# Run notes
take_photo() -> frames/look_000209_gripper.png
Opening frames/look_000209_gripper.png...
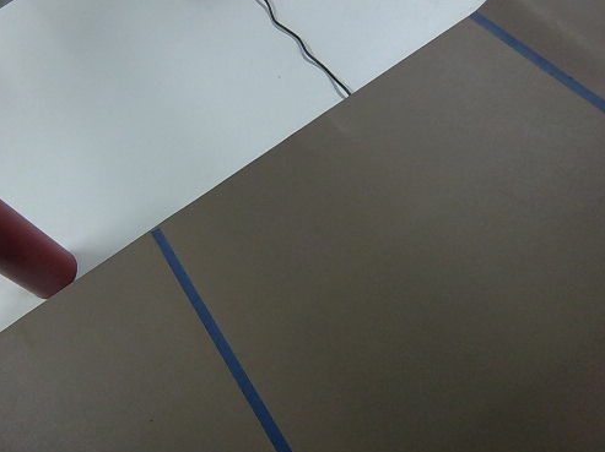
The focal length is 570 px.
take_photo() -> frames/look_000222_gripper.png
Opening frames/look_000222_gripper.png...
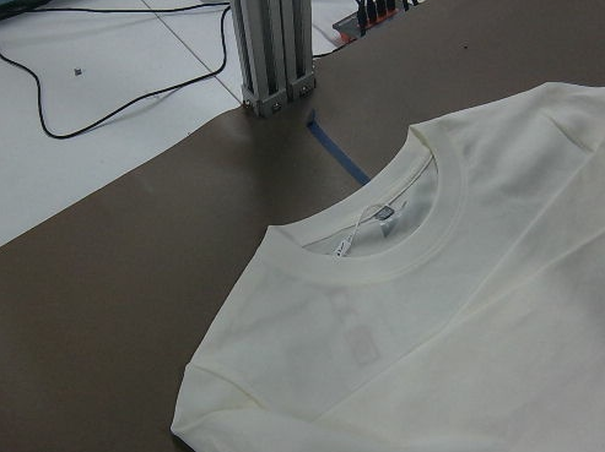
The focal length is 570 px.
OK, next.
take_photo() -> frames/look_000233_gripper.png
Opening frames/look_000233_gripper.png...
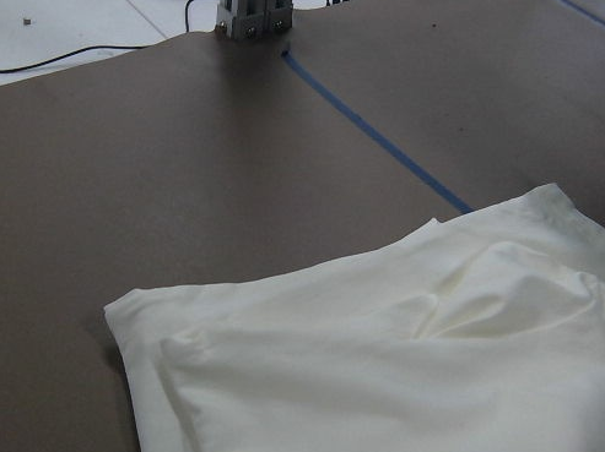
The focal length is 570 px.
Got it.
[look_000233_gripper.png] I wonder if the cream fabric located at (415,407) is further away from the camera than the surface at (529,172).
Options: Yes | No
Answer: No
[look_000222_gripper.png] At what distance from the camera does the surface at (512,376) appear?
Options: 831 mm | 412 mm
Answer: 412 mm
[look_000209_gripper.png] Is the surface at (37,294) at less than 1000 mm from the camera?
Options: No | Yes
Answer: Yes
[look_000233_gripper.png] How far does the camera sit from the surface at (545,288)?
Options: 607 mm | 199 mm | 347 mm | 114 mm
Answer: 347 mm
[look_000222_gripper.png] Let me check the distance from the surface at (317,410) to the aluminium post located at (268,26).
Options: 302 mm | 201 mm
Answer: 302 mm
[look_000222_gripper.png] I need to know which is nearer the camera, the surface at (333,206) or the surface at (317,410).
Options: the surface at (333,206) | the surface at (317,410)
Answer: the surface at (317,410)
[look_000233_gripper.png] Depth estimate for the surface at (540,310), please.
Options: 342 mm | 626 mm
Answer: 342 mm
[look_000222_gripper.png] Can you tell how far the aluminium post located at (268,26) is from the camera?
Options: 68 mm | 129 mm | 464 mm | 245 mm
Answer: 464 mm
